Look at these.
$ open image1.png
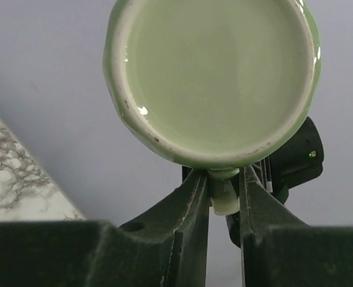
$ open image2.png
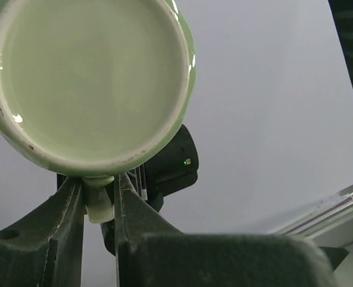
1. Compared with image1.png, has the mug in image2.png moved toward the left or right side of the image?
left
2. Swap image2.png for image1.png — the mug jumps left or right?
right
